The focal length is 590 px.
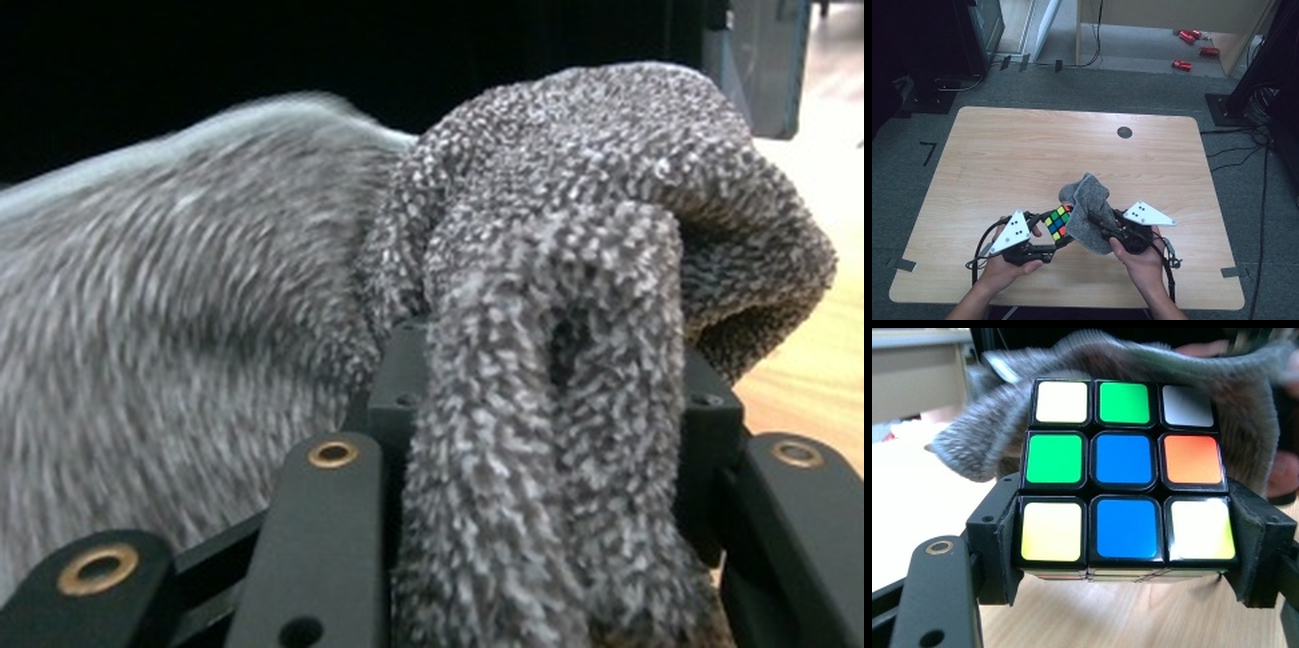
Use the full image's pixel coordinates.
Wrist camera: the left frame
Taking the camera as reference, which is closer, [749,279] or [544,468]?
[544,468]

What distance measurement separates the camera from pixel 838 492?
2.40 inches

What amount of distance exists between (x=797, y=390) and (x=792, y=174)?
23.0 cm

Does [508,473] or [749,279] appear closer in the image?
[508,473]

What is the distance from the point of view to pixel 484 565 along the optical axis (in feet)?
0.198

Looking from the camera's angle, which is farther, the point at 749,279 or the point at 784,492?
the point at 749,279

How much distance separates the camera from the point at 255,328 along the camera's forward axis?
121mm

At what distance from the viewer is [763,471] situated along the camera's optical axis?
6.5cm

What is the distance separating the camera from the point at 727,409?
0.241ft

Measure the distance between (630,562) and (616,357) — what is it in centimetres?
2.3

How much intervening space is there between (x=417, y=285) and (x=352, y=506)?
0.150 feet

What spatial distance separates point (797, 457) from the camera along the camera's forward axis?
68 mm

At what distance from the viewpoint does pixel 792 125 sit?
167.2 cm

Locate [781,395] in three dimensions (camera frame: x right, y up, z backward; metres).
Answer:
(0.154, -0.032, -0.245)

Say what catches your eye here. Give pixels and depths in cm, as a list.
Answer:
- grey towelling cloth (560, 311): 7.0 cm

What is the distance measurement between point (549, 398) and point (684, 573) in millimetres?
25

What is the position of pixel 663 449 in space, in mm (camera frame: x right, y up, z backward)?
(27, -15, -67)

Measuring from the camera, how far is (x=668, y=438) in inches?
2.66
